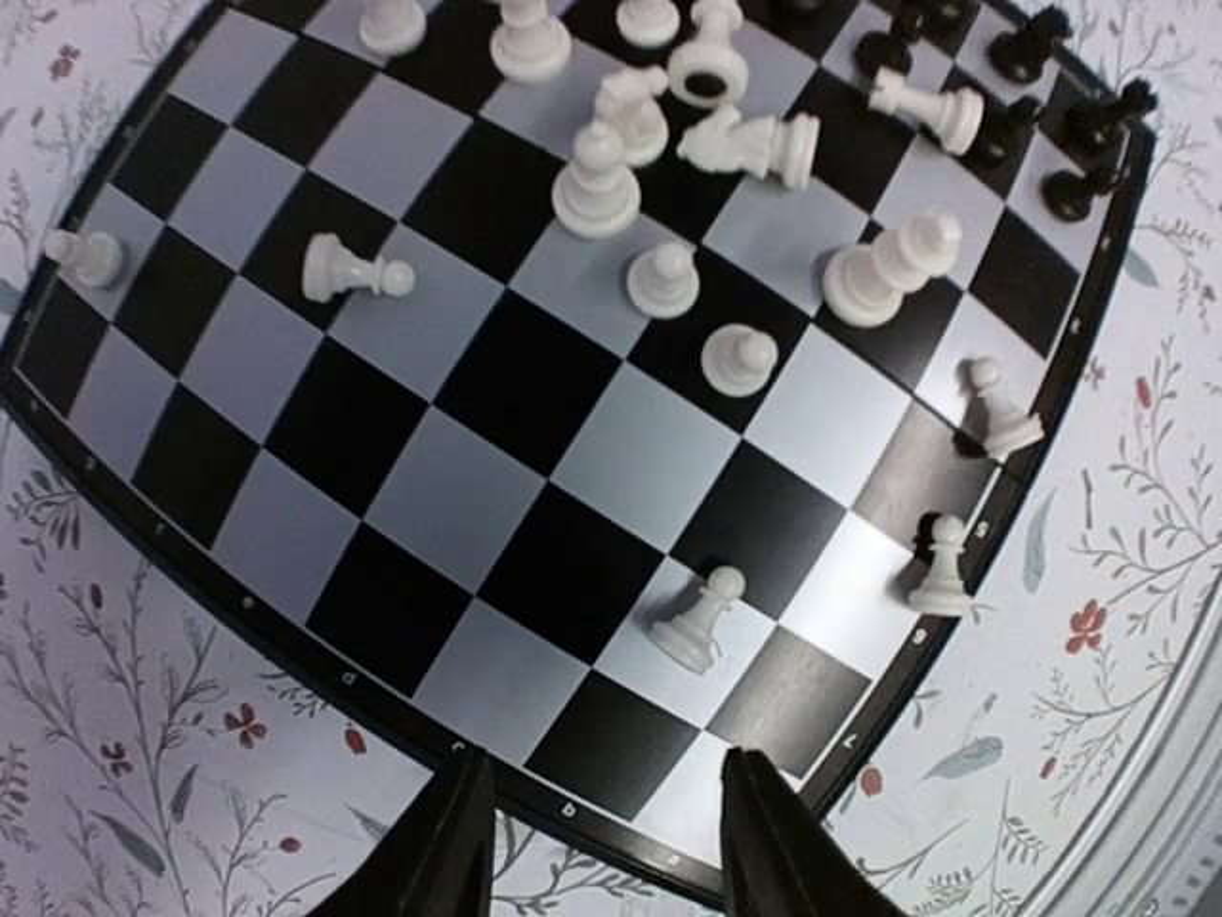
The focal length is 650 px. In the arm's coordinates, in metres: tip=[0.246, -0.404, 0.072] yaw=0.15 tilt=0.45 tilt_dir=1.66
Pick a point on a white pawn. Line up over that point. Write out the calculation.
White pawn: at (692, 618)
Where the gripper would land: (601, 675)
Error right in the picture ≈ 0.021 m
Error up in the picture ≈ 0.014 m
Picture right, in the arm's axes = (cos(yaw), sin(yaw)) = (cos(0.15), sin(0.15)) = (0.989, 0.149)
Picture up, in the arm's axes = (-sin(yaw), cos(yaw)) = (-0.149, 0.989)
Move = error right × picture right + error up × picture up = 0.021 × (0.989, 0.149) + 0.014 × (-0.149, 0.989) = (0.019, 0.017) m
Target = tip + move = (0.246, -0.404) + (0.019, 0.017) = (0.265, -0.387) m
Distance to move = √(0.019² + 0.017²) = 0.025 m
Lined up already (within 0.02 m)? 0.025 ≥ 0.02, so no
